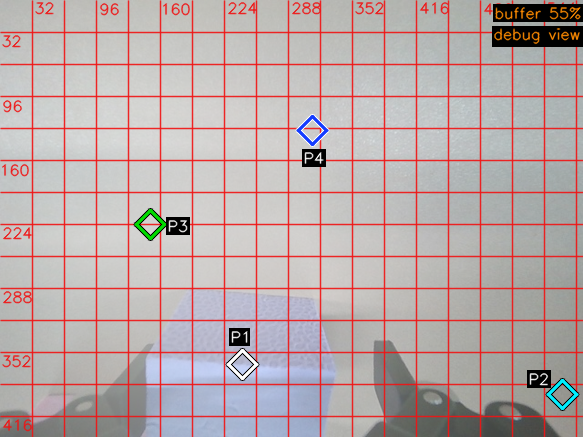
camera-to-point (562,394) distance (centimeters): 19.1
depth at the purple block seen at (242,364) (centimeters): 11.3
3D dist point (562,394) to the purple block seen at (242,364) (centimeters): 18.7
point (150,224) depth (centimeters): 15.9
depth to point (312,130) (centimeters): 15.7
